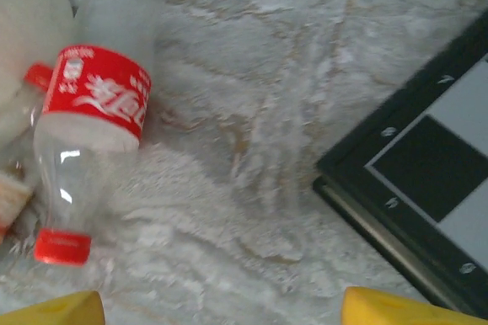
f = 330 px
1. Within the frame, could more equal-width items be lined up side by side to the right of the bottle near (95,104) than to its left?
yes
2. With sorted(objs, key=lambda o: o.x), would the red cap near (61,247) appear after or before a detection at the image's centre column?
before
